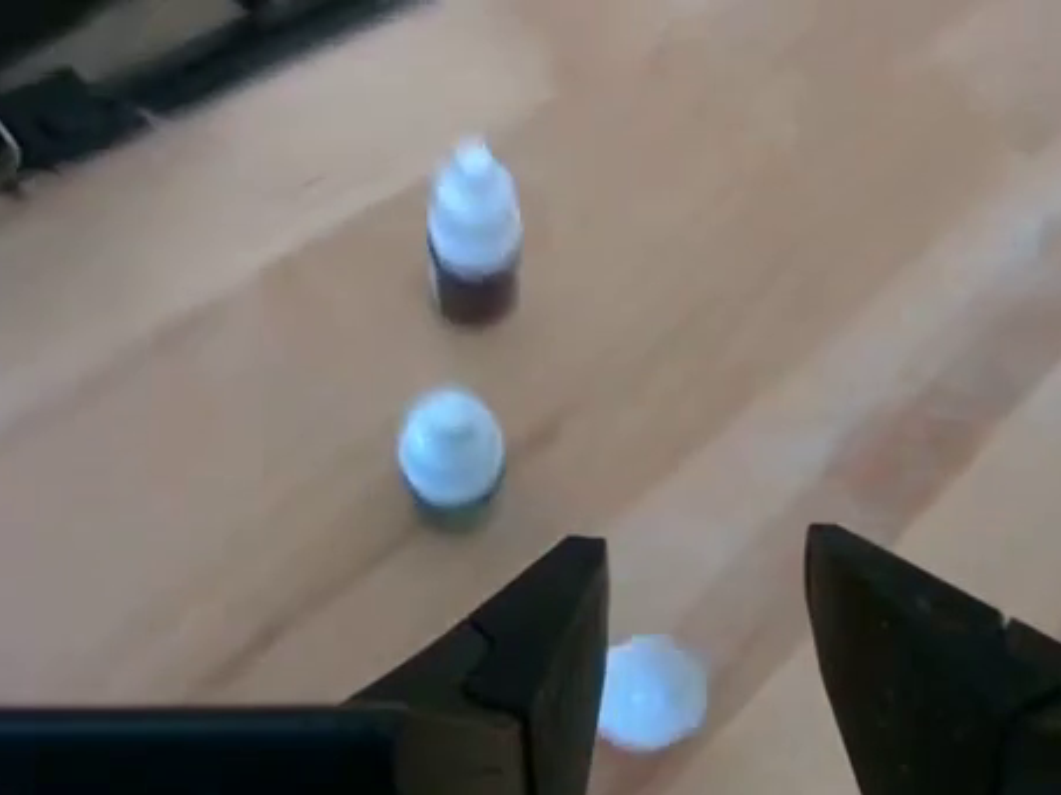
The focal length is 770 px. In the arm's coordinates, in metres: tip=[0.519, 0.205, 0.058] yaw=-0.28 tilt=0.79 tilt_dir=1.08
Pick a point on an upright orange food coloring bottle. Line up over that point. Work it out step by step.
Upright orange food coloring bottle: pixel (649, 695)
Spot straight below the gripper: (640, 614)
Error right in the image ~ 0.002 m
Error up in the image ~ -0.016 m
Image right, in the arm's axes = (cos(yaw), sin(yaw)) = (cos(-0.28), sin(-0.28)) = (0.961, -0.276)
Image up, in the arm's axes = (-sin(yaw), cos(yaw)) = (0.276, 0.961)
Move = error right * image right + error up * image up = 0.002 * (0.961, -0.276) + (-0.016) * (0.276, 0.961) = (-0.002, -0.016) m
New position = tip + move = (0.519, 0.205) + (-0.002, -0.016) = (0.517, 0.189) m
Distance to move = sqrt((-0.002)**2 + (-0.016)**2) = 0.016 m
Lined up before moving (within 0.02 m)? 0.016 < 0.02, so yes
